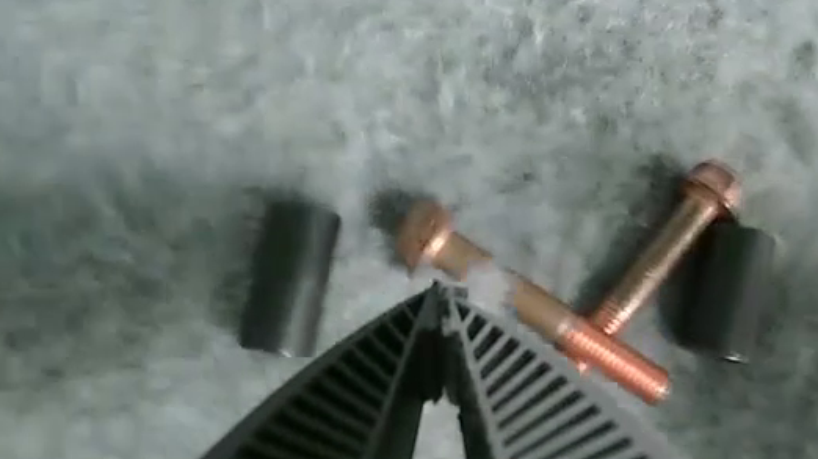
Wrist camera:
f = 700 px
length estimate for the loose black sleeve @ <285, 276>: 3.5 cm
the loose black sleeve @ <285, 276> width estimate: 1.7 cm
